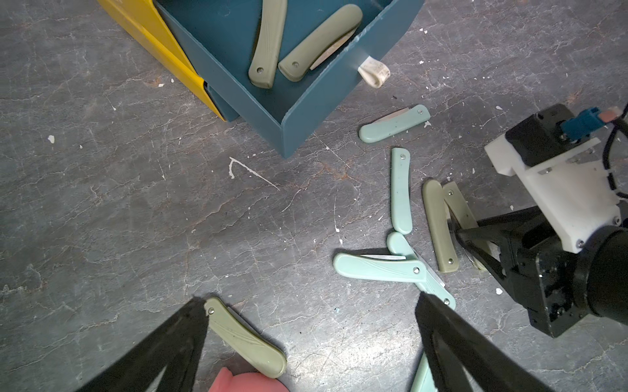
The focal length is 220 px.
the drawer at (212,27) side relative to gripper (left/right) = left
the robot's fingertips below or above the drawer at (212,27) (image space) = below
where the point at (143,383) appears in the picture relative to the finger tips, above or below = below
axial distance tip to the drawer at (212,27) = 17.8 centimeters
